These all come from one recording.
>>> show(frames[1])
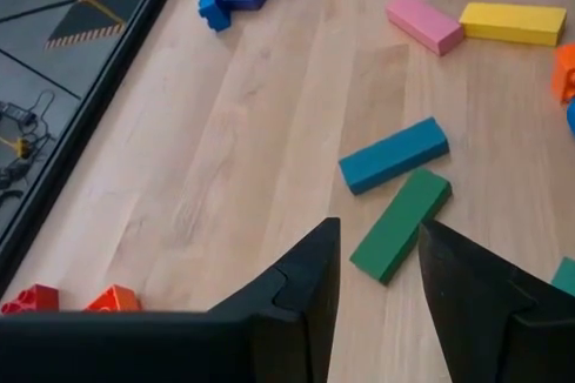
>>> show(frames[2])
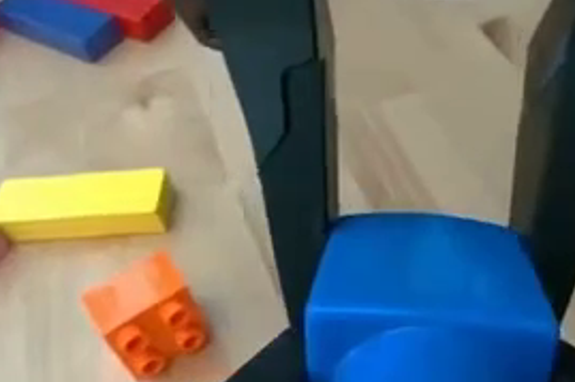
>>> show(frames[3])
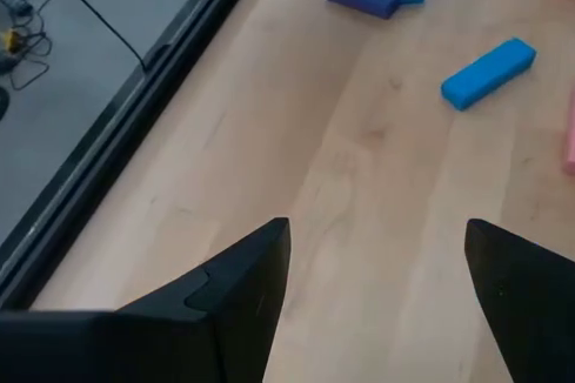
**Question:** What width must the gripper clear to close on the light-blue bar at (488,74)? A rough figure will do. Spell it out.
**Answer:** Twenty-eight millimetres

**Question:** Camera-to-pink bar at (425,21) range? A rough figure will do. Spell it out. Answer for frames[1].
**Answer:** Three hundred eight millimetres

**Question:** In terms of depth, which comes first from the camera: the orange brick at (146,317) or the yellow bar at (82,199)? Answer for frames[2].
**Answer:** The orange brick

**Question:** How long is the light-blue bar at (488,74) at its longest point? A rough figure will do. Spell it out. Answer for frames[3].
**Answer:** Seventy-nine millimetres

